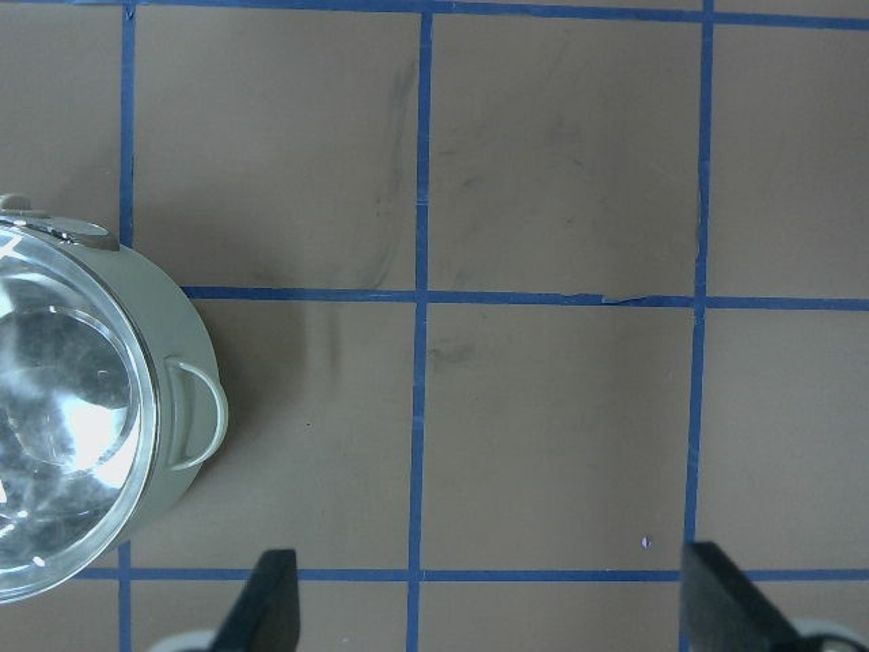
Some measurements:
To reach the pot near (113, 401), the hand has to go left.
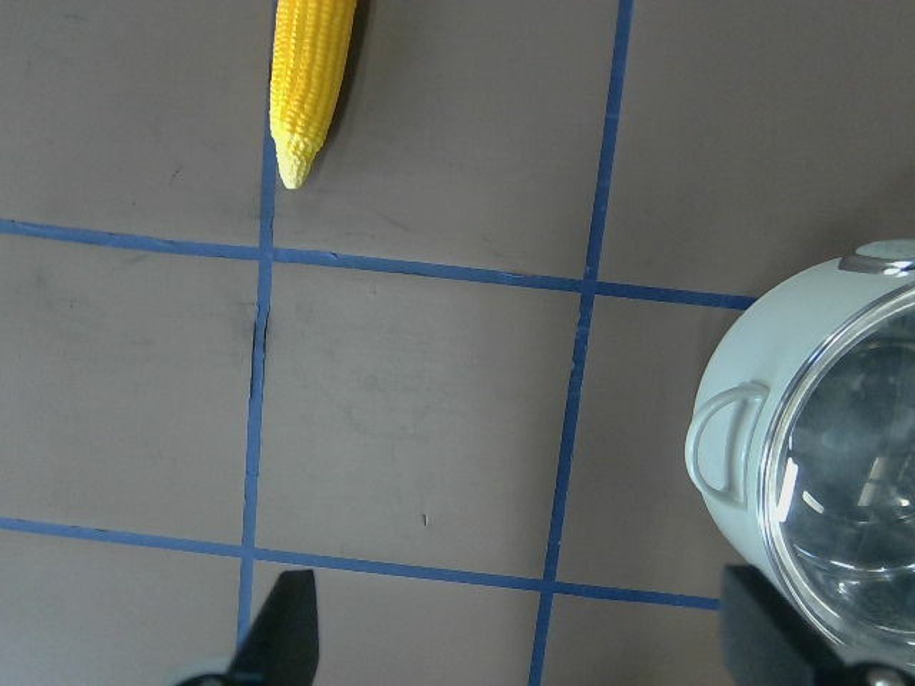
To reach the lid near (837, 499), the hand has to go right.
